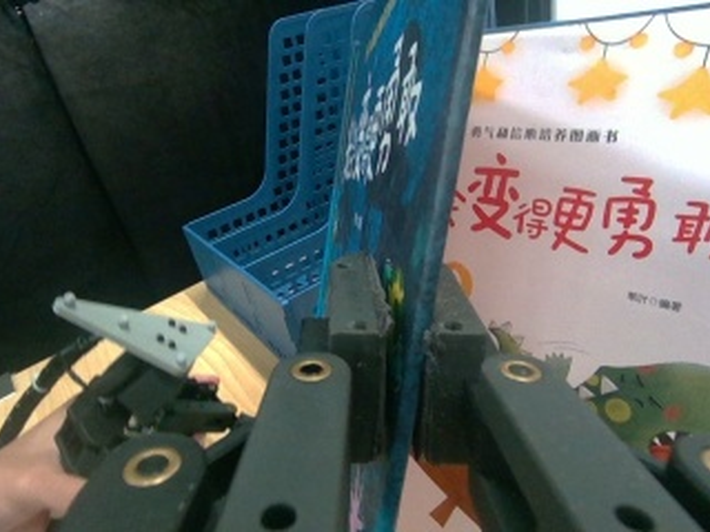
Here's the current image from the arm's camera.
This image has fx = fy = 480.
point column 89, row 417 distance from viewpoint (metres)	0.248
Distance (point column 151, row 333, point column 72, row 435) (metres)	0.067
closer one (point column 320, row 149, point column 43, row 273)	point column 320, row 149
